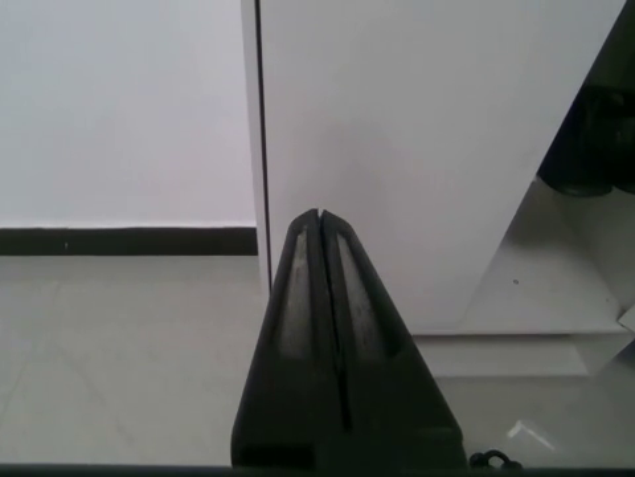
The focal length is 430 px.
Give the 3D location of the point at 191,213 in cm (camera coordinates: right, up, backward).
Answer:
(-19.9, 3.8, -65.9)

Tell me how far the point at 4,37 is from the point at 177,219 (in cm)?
31.5

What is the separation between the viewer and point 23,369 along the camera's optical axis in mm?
572

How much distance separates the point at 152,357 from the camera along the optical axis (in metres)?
0.60

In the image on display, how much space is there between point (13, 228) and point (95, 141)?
23.4 centimetres

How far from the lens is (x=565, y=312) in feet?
1.83

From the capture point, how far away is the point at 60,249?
0.67m

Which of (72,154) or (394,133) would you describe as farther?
(72,154)

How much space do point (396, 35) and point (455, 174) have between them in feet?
0.41

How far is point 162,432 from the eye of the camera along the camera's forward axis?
536 millimetres

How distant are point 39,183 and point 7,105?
0.12 m

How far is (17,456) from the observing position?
491mm

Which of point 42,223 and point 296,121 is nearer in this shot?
point 296,121

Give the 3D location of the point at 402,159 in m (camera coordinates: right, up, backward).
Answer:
(0.064, 0.060, -0.333)

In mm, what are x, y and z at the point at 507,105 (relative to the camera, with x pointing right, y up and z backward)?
(130, 92, -307)

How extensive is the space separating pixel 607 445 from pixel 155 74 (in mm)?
747

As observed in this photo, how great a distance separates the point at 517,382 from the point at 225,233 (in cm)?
48.4

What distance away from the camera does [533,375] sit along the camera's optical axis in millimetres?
630

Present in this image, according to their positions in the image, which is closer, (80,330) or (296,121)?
(296,121)

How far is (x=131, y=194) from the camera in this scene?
62.6cm

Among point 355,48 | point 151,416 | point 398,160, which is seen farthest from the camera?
point 151,416

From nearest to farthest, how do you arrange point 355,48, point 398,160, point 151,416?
point 355,48 → point 398,160 → point 151,416

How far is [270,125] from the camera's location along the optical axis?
0.30 m
